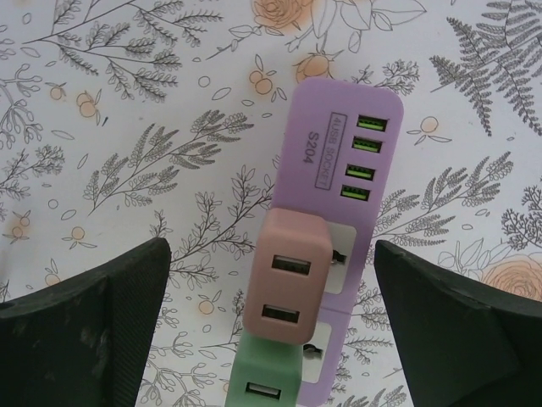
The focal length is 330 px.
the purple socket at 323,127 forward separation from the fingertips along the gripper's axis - 3.8 centimetres
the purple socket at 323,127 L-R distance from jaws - right: 2.3 centimetres
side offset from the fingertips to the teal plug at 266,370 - left: 0.1 centimetres
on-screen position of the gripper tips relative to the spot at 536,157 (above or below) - below
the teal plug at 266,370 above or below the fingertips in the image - below
